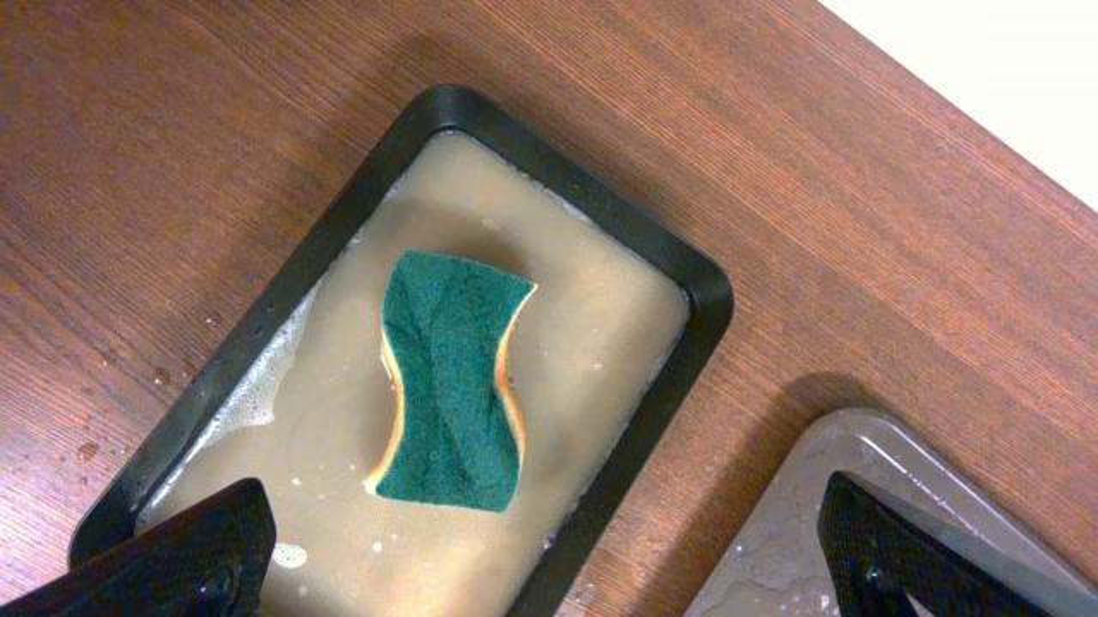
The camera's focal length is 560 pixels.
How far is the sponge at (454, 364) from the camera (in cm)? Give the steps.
Physical size ≈ 11.3 cm
Edges: (440, 504), (466, 260)
Apparent size = sqrt((466 - 440)^2 + (504 - 260)^2) = 245 px
Distance from the camera = focal length * physical size / apparent size = 560 * 11.3 / 245 = 25.8 cm
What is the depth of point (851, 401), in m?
0.33
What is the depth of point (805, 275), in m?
0.33
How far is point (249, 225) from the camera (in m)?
0.28
